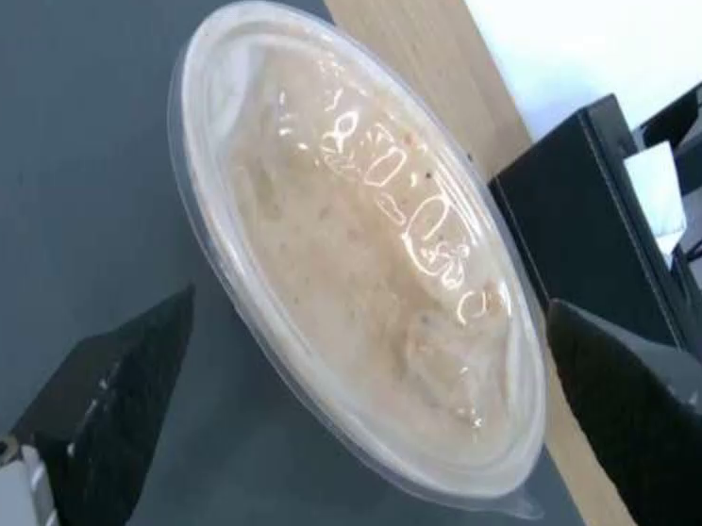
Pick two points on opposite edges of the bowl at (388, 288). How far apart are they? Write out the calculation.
Real size ≈ 31.3 cm
Edge pixels: (209, 16), (537, 515)
Apparent size = √((537 − 209)² + (515 − 16)²) = 597 px
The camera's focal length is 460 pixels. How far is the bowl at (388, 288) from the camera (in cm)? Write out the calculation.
Depth = focal length × real size / apparent size = 460 × 31.3 / 597 = 24.1 cm
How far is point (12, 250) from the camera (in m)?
0.177
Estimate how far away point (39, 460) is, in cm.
7.5
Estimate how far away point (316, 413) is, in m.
0.157
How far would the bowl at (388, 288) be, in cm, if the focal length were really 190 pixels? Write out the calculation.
Depth = focal length × real size / apparent size = 190 × 31.3 / 597 = 10.0 cm
